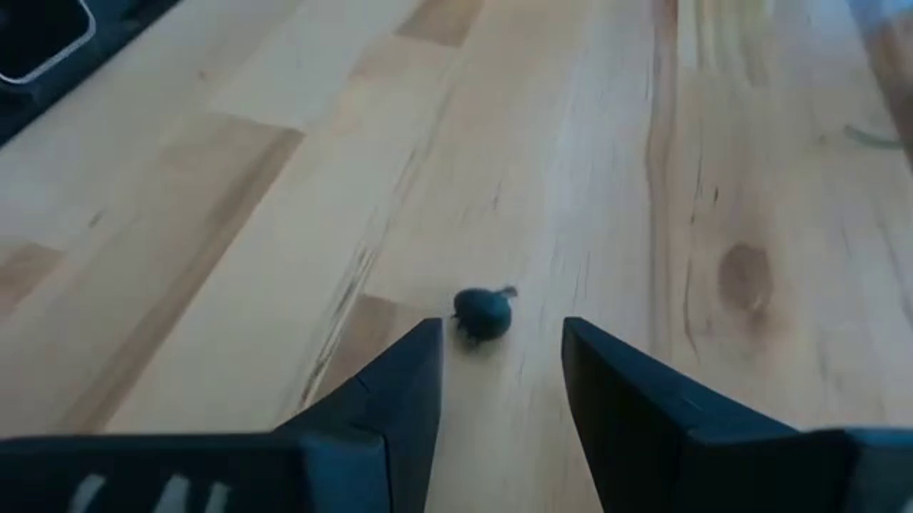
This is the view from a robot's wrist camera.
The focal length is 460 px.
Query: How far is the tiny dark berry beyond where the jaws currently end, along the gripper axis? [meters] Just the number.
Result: 0.012
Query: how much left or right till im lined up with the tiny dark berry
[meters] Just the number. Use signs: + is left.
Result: 0.006
